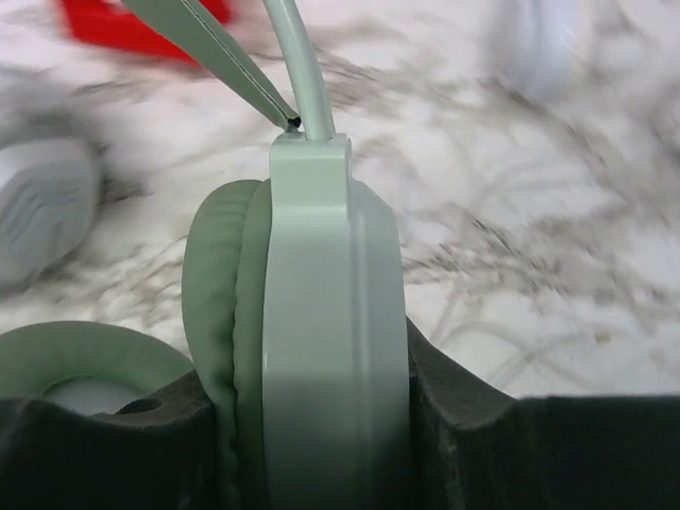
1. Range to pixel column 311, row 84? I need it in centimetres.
9 centimetres.
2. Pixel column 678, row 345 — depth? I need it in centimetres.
32 centimetres.
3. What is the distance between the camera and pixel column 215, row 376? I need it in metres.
0.09 metres.
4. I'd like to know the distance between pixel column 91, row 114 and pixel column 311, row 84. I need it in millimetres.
378 millimetres.
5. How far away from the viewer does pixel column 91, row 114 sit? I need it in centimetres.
40 centimetres.
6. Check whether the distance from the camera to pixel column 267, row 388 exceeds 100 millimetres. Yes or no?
No.
